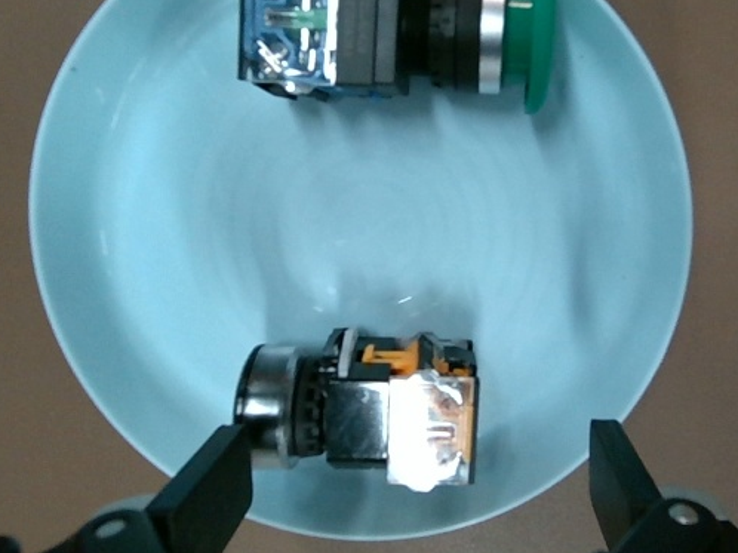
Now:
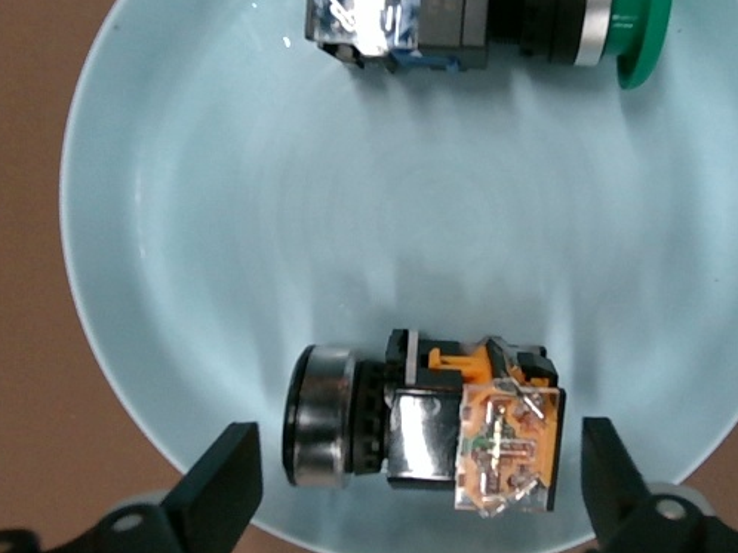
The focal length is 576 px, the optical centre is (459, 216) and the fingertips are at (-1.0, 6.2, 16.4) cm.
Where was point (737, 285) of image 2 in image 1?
[638, 280]
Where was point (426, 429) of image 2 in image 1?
[359, 415]
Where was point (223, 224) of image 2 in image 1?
[180, 239]
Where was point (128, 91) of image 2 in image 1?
[87, 124]
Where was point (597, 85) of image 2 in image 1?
[509, 107]
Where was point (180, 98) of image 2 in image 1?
[136, 128]
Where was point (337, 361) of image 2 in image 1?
[281, 357]
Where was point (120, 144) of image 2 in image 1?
[83, 171]
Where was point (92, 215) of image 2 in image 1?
[60, 236]
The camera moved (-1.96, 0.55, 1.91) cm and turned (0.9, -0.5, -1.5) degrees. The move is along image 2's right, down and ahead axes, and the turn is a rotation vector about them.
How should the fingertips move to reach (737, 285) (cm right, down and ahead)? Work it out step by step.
Same point in image 1: (638, 280)
Lens distortion: small
Corrected for the turn = (638, 280) rotated by (-0.9, 0.5, 1.5) degrees = (642, 294)
Disparity in x = 642 - 737 = -95 px
Pixels from centre = 642 - 459 = 183 px
Depth = (focal length × move right - pixels from centre × move ahead) / disparity = (576 × (-1.96) - 183 × 1.91) / (-95) = (-1128.96 - 349.53) / (-95) = -1478.49 / (-95) = 15.6 cm
Right of the camera = (x - centre x) × depth / focal length = (737 - 459) × 15.6 / 576 = 7.5 cm
Down from the camera = (y - centre y) × depth / focal length = (285 - 216) × 15.6 / 576 = 1.9 cm
From the fingertips = (right, down, depth) - fingertips = (7.5, 1.9, 15.6) - (-1.0, 6.2, 16.4) = (8.5, -4.3, -0.8) cm
Between the fingers? no
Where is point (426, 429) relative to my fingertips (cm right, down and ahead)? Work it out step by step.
Same point in image 1: (359, 415)
Lens distortion: small
Corrected for the turn = (359, 415) rotated by (-0.9, 0.5, 1.5) degrees = (358, 422)
Disparity in x = 358 - 426 = -68 px
Pixels from centre = 358 - 459 = -101 px
Depth = (focal length × move right - pixels from centre × move ahead) / disparity = (576 × (-1.96) - (-101) × 1.91) / (-68) = (-1128.96 - (-192.91)) / (-68) = -936.05 / (-68) = 13.8 cm
Right of the camera = (x - centre x) × depth / focal length = (426 - 459) × 13.8 / 576 = -0.8 cm
Down from the camera = (y - centre y) × depth / focal length = (429 - 216) × 13.8 / 576 = 5.1 cm
From the fingertips = (right, down, depth) - fingertips = (-0.8, 5.1, 13.8) - (-1.0, 6.2, 16.4) = (0.2, -1.1, -2.6) cm
Between the fingers? maybe
